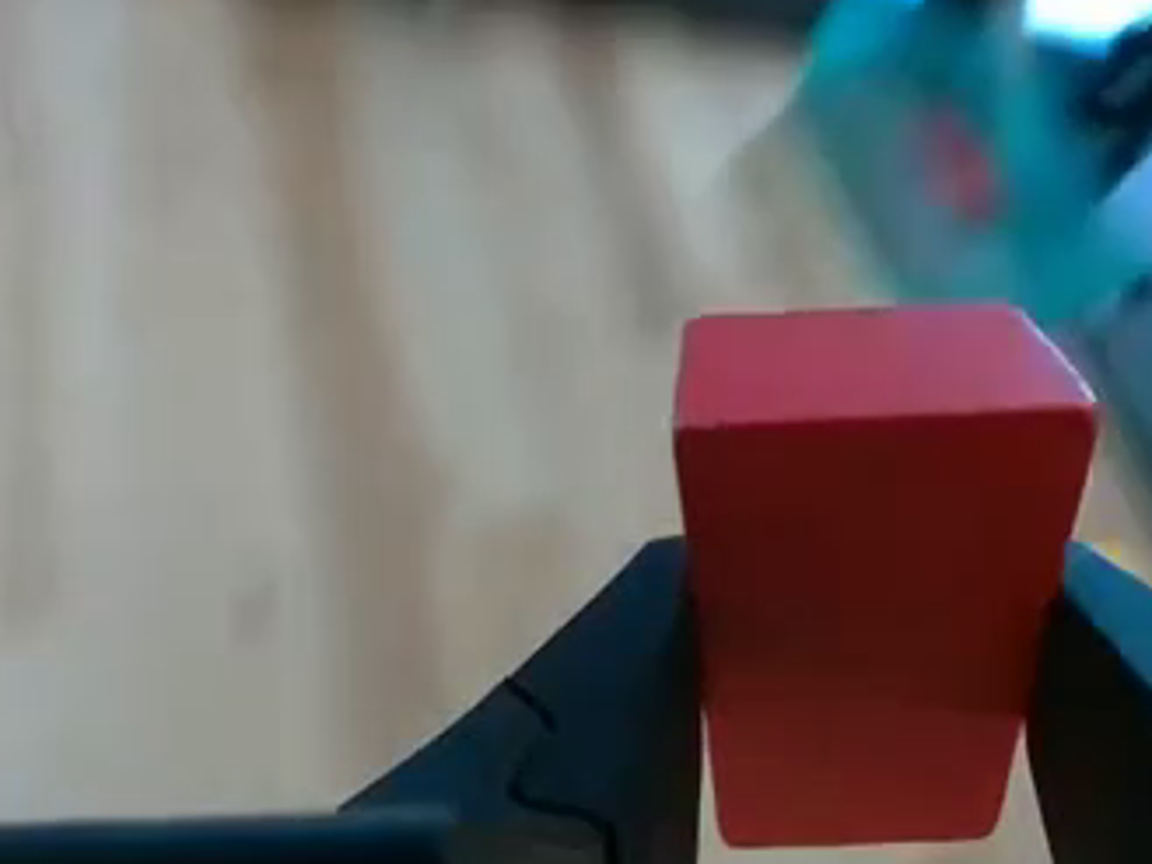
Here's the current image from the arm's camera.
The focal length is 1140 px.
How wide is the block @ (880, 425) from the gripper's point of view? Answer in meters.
~0.028 meters
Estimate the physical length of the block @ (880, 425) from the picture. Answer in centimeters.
~5.0 centimeters
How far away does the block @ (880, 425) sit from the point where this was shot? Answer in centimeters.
~7.9 centimeters
